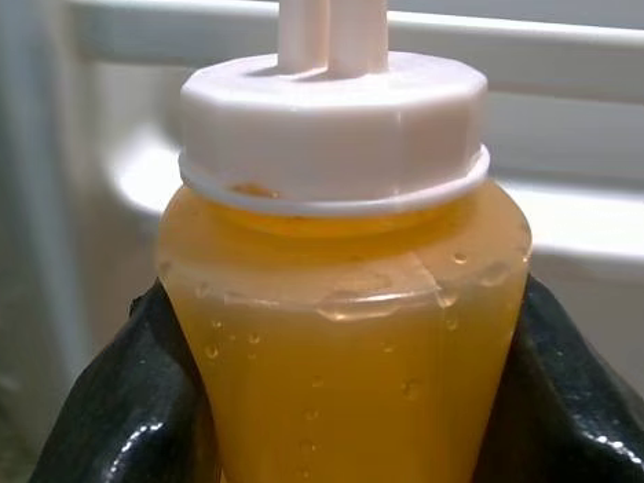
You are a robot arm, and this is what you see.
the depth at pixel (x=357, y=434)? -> The depth is 62 millimeters.
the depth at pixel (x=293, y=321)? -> The depth is 55 millimeters.
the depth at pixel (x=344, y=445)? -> The depth is 63 millimeters.
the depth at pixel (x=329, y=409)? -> The depth is 60 millimeters.
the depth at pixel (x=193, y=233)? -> The depth is 63 millimeters.
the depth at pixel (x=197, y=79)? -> The depth is 62 millimeters.
